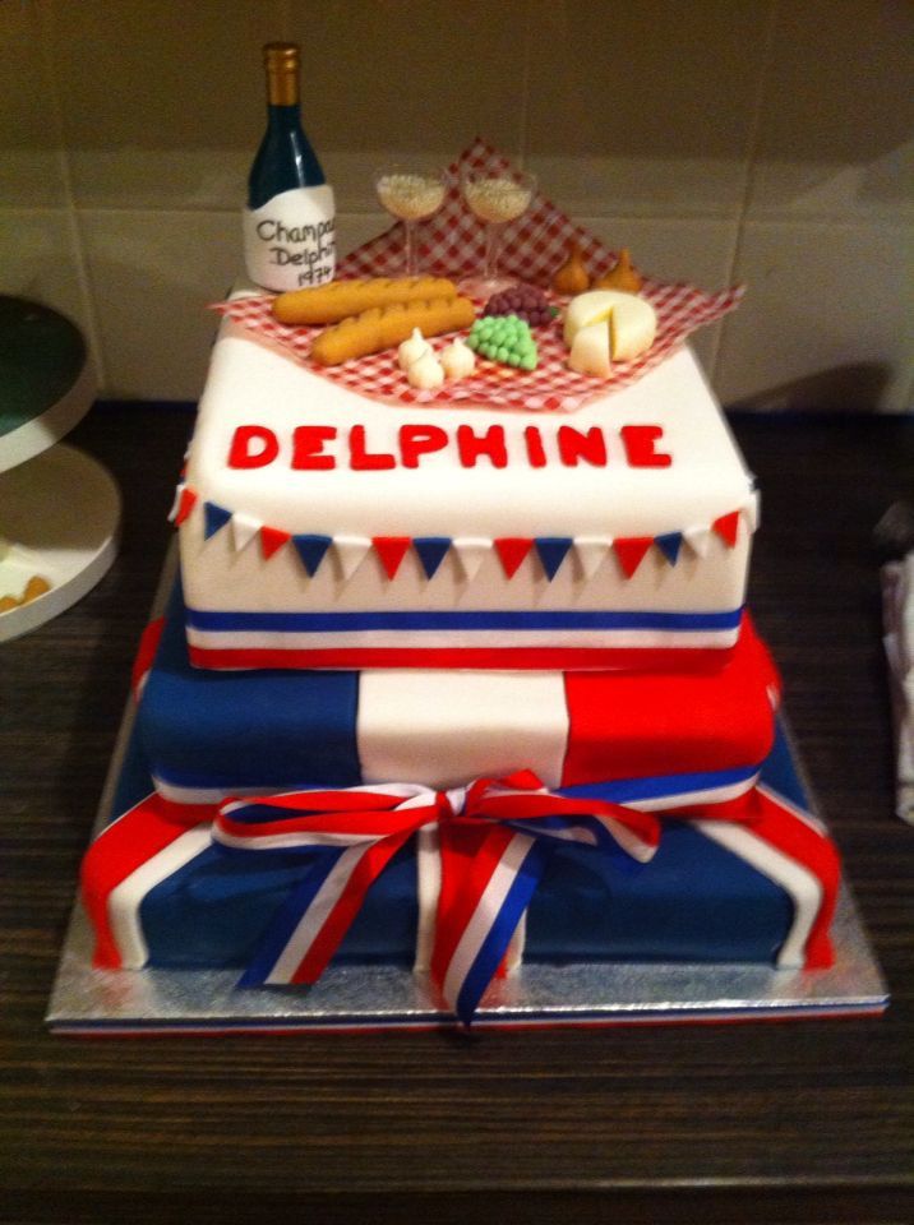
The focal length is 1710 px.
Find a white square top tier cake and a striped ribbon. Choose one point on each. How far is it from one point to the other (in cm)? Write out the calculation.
White square top tier cake: pixel (460, 525), depth ≈ 53.6 cm
Striped ribbon: pixel (470, 867), depth ≈ 56.8 cm
Gap across the image ≈ 11.2 cm
Depth gap = 56.8 - 53.6 = 3.2 cm
Distance = √(gap across the image² + depth gap²) = √(11.2² + 3.2²) = 11.6 cm
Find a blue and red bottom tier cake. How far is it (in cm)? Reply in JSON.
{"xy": [400, 791], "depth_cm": 55.9}
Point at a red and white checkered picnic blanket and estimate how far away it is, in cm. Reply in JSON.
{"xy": [522, 263], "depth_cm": 67.3}
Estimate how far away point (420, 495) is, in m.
0.53
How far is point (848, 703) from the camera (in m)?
0.69
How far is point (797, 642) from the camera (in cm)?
72.0
